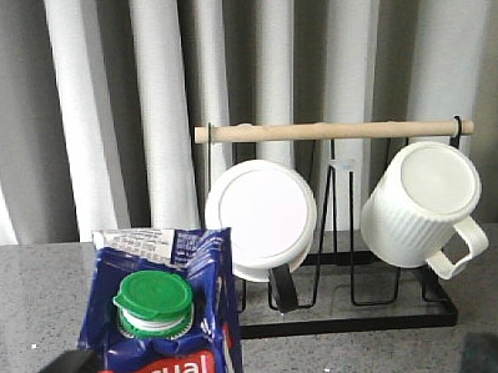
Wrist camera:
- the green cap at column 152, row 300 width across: 3.0 cm.
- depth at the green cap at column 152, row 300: 25.2 cm.
